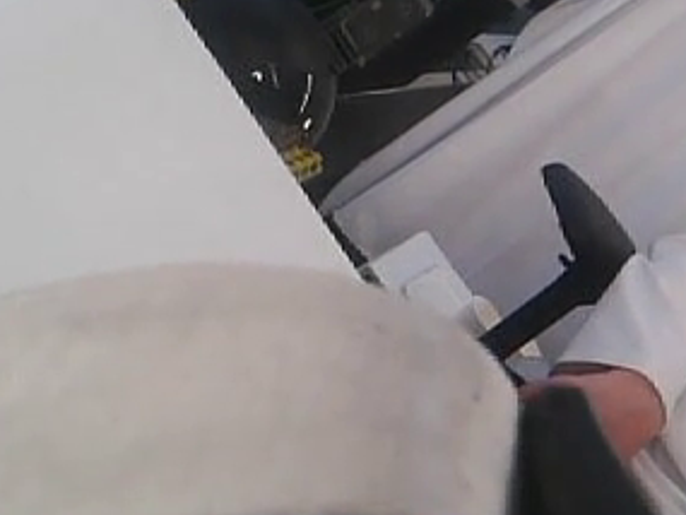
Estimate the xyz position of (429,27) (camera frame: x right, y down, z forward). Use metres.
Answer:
(0.172, -0.464, 2.363)

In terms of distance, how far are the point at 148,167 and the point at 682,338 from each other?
52.3 centimetres

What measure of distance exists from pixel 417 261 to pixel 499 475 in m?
1.769

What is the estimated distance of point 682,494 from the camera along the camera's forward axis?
0.918 meters

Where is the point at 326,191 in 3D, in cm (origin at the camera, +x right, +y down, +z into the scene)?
(-2.9, -11.4, 206.0)

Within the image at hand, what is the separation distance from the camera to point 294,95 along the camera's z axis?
1513 millimetres

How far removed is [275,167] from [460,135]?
1.387 meters

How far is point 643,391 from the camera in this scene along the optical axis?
2.833 ft

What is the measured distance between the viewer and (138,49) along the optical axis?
0.568m

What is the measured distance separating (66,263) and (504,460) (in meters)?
0.358

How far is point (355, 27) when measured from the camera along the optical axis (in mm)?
2342

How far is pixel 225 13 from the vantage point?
1.509 metres

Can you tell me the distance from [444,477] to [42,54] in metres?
0.439

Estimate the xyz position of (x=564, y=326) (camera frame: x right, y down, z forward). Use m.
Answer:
(0.193, 0.061, 1.031)

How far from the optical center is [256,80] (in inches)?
59.39

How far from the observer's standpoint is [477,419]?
0.349 ft

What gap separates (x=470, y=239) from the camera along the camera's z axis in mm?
1985
